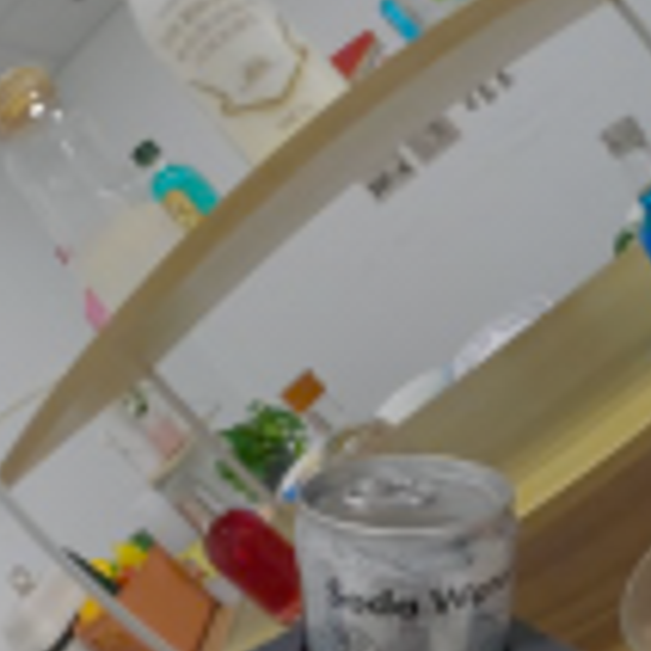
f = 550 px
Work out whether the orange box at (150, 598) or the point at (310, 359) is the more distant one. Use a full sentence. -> Seen from the camera, of the orange box at (150, 598) and the point at (310, 359) the further one is the point at (310, 359).
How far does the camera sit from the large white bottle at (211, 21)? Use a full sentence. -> Seen from the camera, the large white bottle at (211, 21) lies at a depth of 19 cm.
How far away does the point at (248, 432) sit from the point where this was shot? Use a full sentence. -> The camera is separated from the point at (248, 432) by 148 cm.
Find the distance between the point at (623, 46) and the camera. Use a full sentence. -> The camera sees the point at (623, 46) at a depth of 169 cm.
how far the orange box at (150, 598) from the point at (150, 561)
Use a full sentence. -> Between the orange box at (150, 598) and the point at (150, 561), the distance is 6 cm.
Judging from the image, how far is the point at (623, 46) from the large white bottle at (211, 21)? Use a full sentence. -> Taking depth into account, the point at (623, 46) and the large white bottle at (211, 21) are 217 cm apart.
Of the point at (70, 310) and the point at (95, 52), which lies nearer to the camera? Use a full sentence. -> Looking at the point at (70, 310) and the point at (95, 52), the camera sits closer to the point at (70, 310).
